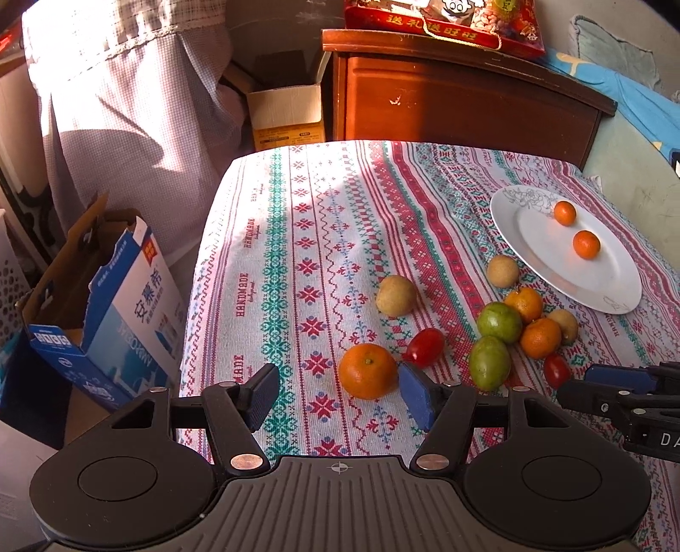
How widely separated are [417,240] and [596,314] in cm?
18.8

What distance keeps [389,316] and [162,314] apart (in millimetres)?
421

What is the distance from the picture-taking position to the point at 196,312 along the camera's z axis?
22.0 centimetres

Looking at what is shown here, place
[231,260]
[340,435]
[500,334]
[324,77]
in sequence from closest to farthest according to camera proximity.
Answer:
[340,435]
[500,334]
[231,260]
[324,77]

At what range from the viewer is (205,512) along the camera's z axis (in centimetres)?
4.4

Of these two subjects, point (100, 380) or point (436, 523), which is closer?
point (436, 523)

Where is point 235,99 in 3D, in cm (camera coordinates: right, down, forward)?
(-18.1, -33.0, 44.5)

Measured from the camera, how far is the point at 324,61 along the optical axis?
47.5cm

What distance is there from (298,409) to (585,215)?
1.347 ft

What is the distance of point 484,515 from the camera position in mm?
42

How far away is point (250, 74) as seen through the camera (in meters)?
0.629

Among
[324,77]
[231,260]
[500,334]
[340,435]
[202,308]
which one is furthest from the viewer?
[324,77]

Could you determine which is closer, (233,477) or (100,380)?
(233,477)

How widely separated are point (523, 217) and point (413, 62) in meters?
0.238

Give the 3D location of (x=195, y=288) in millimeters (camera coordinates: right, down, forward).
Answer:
(-119, -4, 240)

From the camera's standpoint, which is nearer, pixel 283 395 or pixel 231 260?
pixel 283 395

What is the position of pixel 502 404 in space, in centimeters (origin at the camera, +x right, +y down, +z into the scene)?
(4.9, 3.4, 8.4)

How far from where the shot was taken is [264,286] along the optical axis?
23.5 centimetres

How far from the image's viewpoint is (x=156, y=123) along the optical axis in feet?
1.201

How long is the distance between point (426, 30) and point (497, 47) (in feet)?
0.488

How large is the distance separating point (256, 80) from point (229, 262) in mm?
653

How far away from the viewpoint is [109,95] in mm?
297

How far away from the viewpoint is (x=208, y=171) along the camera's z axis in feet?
1.507
